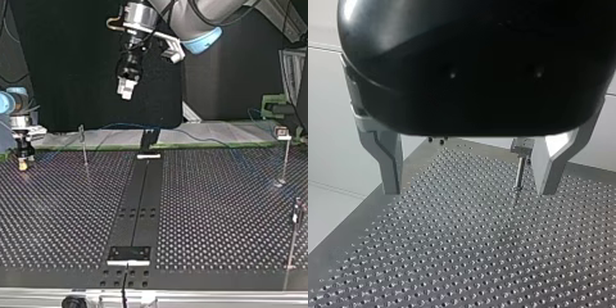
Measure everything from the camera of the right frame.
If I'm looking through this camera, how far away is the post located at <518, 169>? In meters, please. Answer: About 0.766 meters.
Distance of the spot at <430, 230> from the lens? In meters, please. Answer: The spot at <430, 230> sits about 0.648 meters away.
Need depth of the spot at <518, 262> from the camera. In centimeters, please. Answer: Approximately 60.0 centimeters.
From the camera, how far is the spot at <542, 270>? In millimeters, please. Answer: About 590 millimeters.
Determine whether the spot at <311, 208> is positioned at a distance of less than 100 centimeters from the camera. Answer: no
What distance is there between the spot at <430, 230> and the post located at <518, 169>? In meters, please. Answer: Straight line: 0.224 meters.
